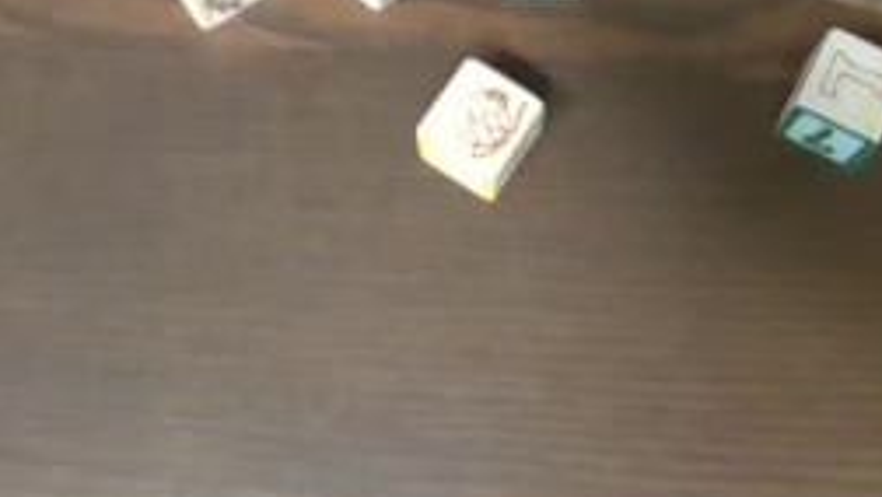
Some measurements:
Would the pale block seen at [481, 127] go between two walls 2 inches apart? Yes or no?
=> Yes
